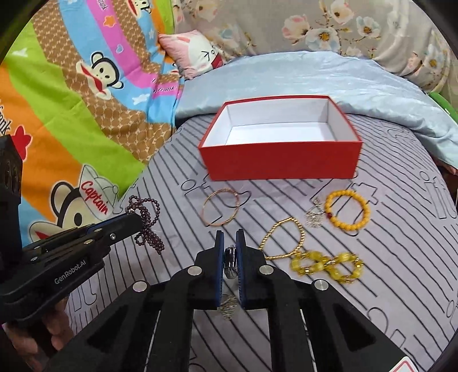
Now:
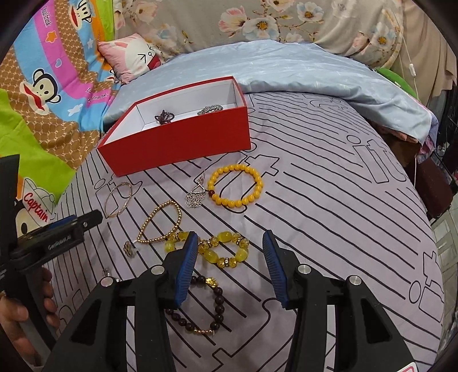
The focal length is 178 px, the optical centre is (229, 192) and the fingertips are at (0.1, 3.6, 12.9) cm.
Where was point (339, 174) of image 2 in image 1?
[417, 208]
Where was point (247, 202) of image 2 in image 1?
[359, 227]
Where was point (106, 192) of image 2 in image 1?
[200, 196]
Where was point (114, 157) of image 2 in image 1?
[216, 161]
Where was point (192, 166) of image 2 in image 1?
[304, 184]
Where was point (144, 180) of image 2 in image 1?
[253, 191]
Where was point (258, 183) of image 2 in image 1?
[366, 211]
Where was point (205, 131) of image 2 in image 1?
[324, 154]
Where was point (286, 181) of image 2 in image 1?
[384, 211]
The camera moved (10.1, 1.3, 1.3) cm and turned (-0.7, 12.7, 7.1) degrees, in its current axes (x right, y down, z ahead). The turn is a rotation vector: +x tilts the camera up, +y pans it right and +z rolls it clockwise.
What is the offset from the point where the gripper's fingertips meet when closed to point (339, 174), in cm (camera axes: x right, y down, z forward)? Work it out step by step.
Same point in image 1: (417, 208)
Lens distortion: large, but it mostly cancels out here
Without the rotation = (417, 208) rotated by (0.7, -12.7, -7.1) degrees = (349, 186)
Parallax in y = 186 - 174 = 12 px
Pixels from centre = 186 - 192 = -6 px
Depth = (focal length · move down - pixels from centre · move ahead) / parallax = (178 · 1.3 - (-6) · 1.3) / 12 = (231.4 - (-7.8)) / 12 = 239.2 / 12 = 19.9 cm
Right of the camera ≈ 14.2 cm
Down from the camera ≈ -2.4 cm
From the fingertips = (right, down, depth) - fingertips = (14.2, -2.4, 19.9) - (0.1, 3.6, 12.9) = (14.1, -6.0, 7.0) cm
Between the fingers? no
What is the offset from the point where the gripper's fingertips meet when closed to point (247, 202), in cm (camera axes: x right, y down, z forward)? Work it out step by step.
Same point in image 1: (359, 227)
Lens distortion: too large to triangulate
Estimated depth ≈ 18.8 cm
Right of the camera = (x - centre x) · depth / focal length = (247 - 229) · 18.8 / 178 = 1.9 cm
Down from the camera = (y - centre y) · depth / focal length = (202 - 192) · 18.8 / 178 = 1.1 cm
From the fingertips = (right, down, depth) - fingertips = (1.9, 1.1, 18.8) - (0.1, 3.6, 12.9) = (1.8, -2.5, 5.9) cm
Between the fingers? no
